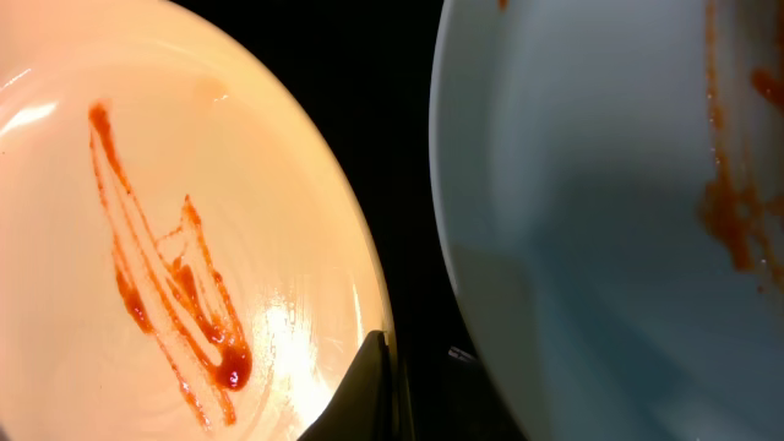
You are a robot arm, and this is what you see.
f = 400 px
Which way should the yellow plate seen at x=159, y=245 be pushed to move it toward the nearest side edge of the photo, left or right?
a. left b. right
a

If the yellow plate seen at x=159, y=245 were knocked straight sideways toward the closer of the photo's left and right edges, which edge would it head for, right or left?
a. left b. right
a

